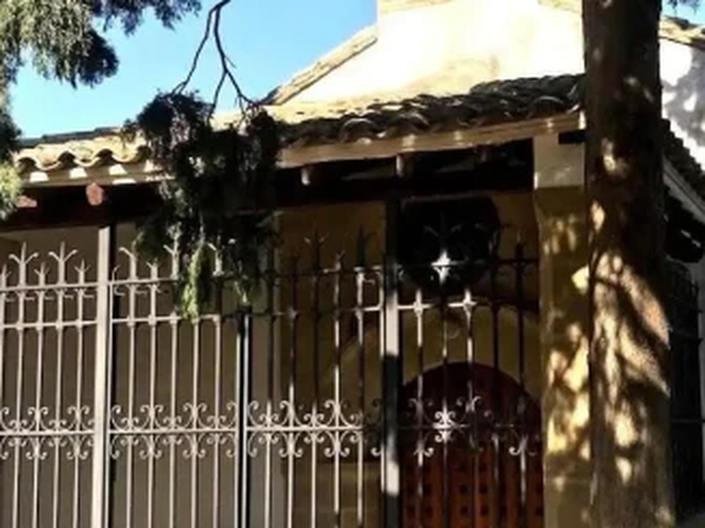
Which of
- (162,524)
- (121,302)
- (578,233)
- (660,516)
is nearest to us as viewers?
(660,516)

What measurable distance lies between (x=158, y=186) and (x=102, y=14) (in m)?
1.28

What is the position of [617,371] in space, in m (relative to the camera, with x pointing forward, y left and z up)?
(4.81, -1.15, -0.47)

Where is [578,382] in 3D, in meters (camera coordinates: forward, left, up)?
(5.50, -1.12, -0.59)

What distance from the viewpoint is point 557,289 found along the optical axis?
5667 mm

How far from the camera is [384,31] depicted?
35.5ft

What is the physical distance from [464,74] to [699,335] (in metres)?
3.19

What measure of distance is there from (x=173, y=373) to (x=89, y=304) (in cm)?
89

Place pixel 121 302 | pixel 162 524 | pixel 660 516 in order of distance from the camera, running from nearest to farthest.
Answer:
1. pixel 660 516
2. pixel 121 302
3. pixel 162 524

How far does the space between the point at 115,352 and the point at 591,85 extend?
3.95 metres

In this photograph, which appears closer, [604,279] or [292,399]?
[604,279]

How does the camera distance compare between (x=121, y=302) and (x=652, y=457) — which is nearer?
(x=652, y=457)

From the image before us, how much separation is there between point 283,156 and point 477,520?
2.51 m

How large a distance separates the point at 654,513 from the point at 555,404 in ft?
3.19

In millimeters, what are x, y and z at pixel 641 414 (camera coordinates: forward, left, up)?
(4783, -1250, -653)

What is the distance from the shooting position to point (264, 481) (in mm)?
9064

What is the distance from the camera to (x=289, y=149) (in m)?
6.12

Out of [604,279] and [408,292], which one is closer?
[604,279]

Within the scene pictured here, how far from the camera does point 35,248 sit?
784 cm

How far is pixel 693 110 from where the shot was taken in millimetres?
9312

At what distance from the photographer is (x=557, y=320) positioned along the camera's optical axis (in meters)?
5.63

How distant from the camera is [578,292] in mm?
5605

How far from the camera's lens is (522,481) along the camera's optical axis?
18.9 feet
